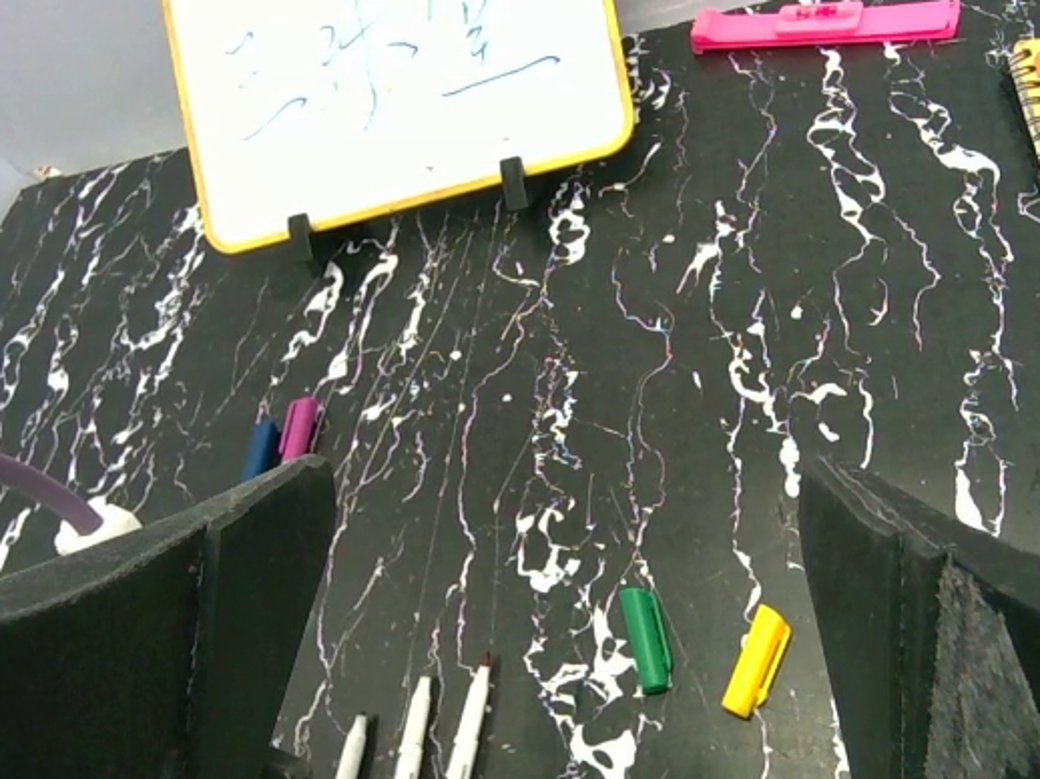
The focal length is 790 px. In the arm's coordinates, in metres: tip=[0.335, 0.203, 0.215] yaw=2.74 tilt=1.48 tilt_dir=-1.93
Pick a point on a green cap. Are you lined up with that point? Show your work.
Green cap: pixel (643, 615)
Going straight down, the gripper lands at: (754, 688)
Gap right in the image ~ -0.042 m
Gap up in the image ~ 0.033 m
Image right, in the arm's axes = (cos(yaw), sin(yaw)) = (cos(2.74), sin(2.74)) = (-0.920, 0.391)
Image up, in the arm's axes = (-sin(yaw), cos(yaw)) = (-0.391, -0.920)
Move = gap right * image right + gap up * image up = -0.042 * (-0.920, 0.391) + 0.033 * (-0.391, -0.920) = (0.026, -0.047) m
Target = tip + move = (0.335, 0.203) + (0.026, -0.047) = (0.361, 0.156) m
Distance to move = sqrt(0.026**2 + (-0.047)**2) = 0.054 m
Lined up (within 0.02 m)? 0.054 >= 0.02, so no
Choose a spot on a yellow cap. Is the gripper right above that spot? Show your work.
Yellow cap: pixel (769, 635)
Going straight down, the gripper lands at: (754, 688)
Gap right in the image ~ 0.009 m
Gap up in the image ~ 0.019 m
Image right, in the arm's axes = (cos(yaw), sin(yaw)) = (cos(2.74), sin(2.74)) = (-0.920, 0.391)
Image up, in the arm's axes = (-sin(yaw), cos(yaw)) = (-0.391, -0.920)
Move = gap right * image right + gap up * image up = 0.009 * (-0.920, 0.391) + 0.019 * (-0.391, -0.920) = (-0.016, -0.014) m
Target = tip + move = (0.335, 0.203) + (-0.016, -0.014) = (0.319, 0.189) m
Distance to move = sqrt((-0.016)**2 + (-0.014)**2) = 0.021 m
Lined up (within 0.02 m)? 0.021 >= 0.02, so no
